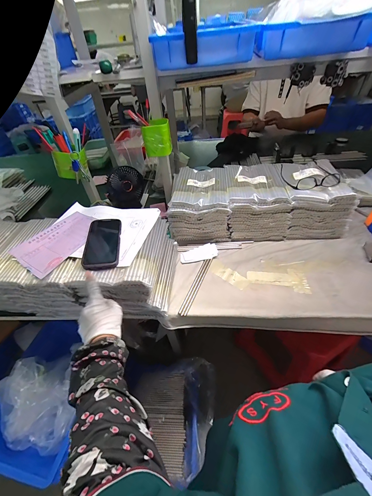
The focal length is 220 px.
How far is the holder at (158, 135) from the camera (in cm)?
63.0
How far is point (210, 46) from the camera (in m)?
0.457
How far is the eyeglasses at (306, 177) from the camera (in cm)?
70.5
